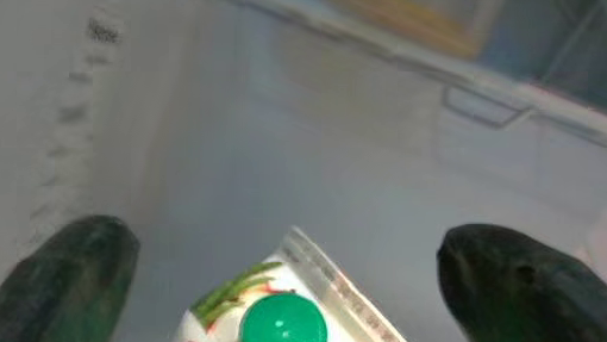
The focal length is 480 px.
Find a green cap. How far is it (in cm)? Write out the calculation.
Pixel: (283, 329)
Endpoints: (241, 340), (326, 340)
Apparent span = 326 - 241 = 85 px
Actual span ≈ 2.4 cm
Distance from the camera = focal length * actual span / apparent span = 480 * 2.4 / 85 = 13.6 cm
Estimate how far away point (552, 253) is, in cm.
7.5
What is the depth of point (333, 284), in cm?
14.9
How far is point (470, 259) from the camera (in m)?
0.088
